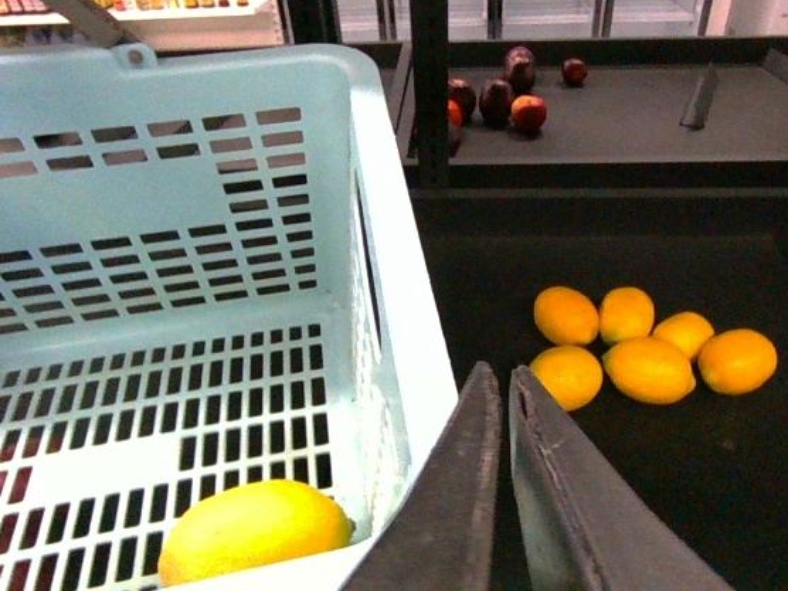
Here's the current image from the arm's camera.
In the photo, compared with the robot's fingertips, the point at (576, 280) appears higher.
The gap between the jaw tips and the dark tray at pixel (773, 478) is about 4 cm.
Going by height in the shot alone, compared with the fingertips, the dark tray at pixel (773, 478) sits lower.
